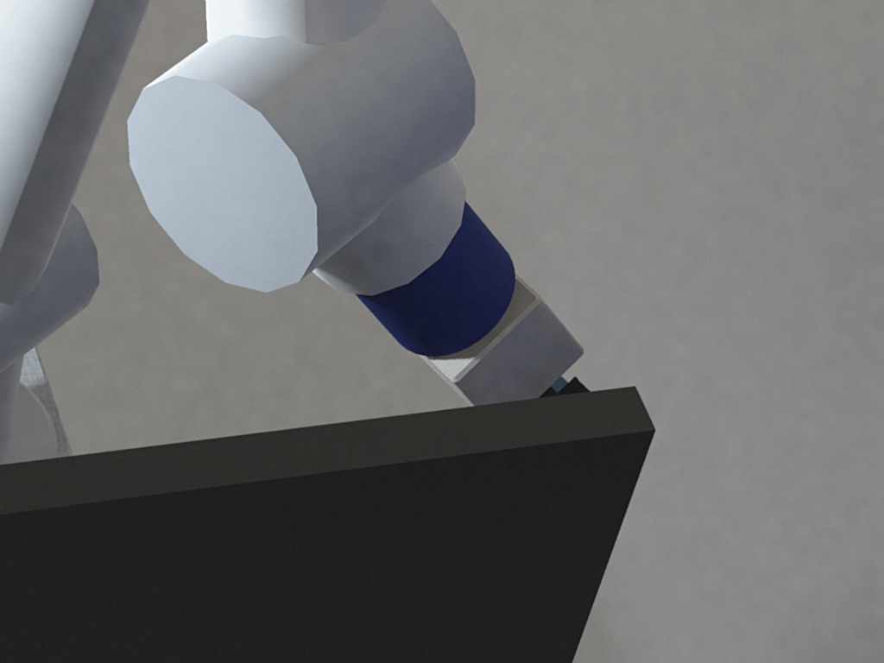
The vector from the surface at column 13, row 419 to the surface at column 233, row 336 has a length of 125 cm.
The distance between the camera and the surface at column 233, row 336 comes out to 310 cm.
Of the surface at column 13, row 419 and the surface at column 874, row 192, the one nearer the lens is the surface at column 13, row 419.
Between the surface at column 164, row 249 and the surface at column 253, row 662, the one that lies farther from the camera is the surface at column 164, row 249.
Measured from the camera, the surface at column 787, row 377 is 319 cm away.
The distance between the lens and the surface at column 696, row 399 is 315 cm.
